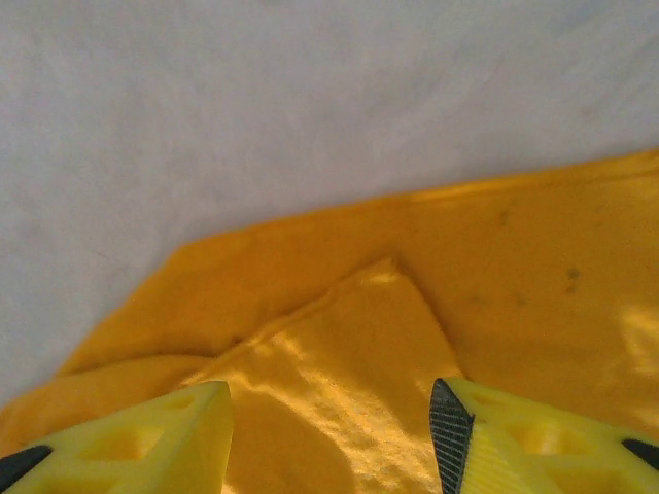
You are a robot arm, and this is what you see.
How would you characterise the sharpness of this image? Somewhat soft and grainy
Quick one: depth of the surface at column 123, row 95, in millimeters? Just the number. 225
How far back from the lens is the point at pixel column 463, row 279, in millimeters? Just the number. 175
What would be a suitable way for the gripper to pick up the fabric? Pinch a raised fold or corner gently
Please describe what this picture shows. A robotic gripper with two yellow fingers is positioned over a folded orange-yellow fabric item lying on a pale grey surface.
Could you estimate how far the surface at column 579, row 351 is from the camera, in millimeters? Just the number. 163
